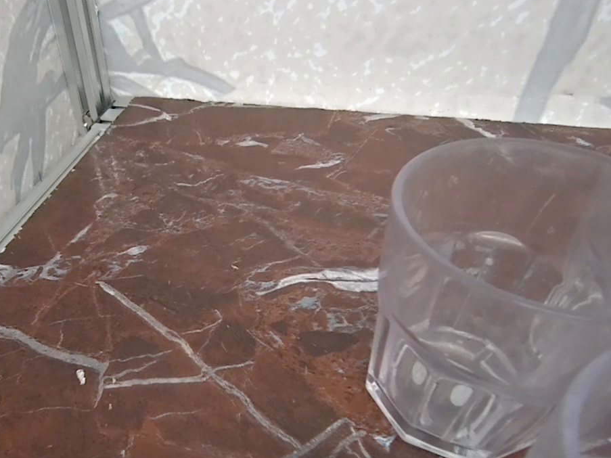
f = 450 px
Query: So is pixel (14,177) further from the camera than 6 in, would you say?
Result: yes
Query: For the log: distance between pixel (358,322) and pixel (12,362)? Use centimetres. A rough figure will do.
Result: 18 cm
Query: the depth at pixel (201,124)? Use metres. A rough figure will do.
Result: 0.40 m
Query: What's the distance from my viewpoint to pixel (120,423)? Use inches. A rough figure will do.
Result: 7 in
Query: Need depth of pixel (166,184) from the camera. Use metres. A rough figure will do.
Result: 0.33 m
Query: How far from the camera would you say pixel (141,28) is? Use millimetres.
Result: 436 mm
